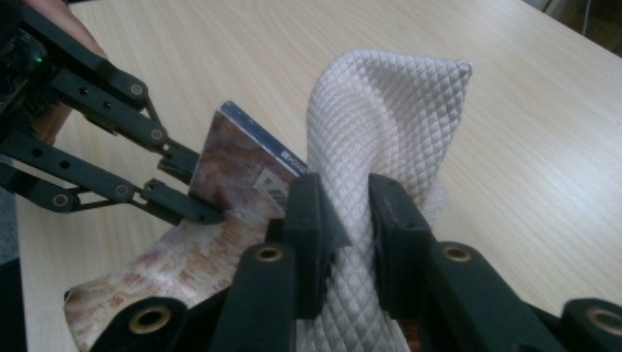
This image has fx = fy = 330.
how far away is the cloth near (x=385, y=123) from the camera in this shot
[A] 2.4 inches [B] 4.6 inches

[B]

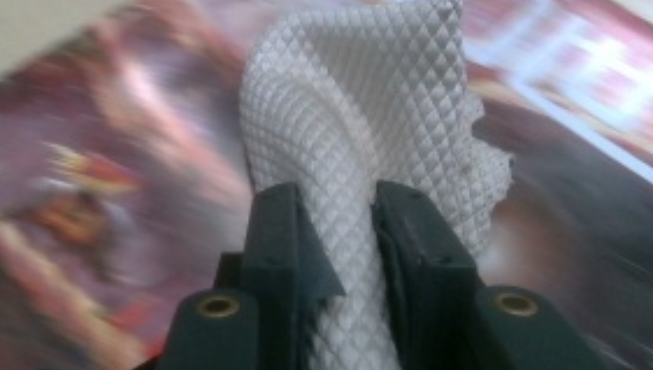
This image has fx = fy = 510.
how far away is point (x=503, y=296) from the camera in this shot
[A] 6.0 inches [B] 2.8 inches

[B]

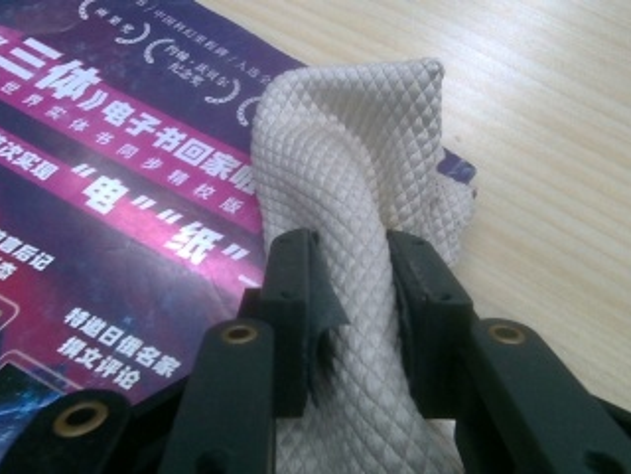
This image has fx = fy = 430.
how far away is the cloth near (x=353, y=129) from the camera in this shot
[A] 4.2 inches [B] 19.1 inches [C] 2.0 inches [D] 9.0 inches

[A]

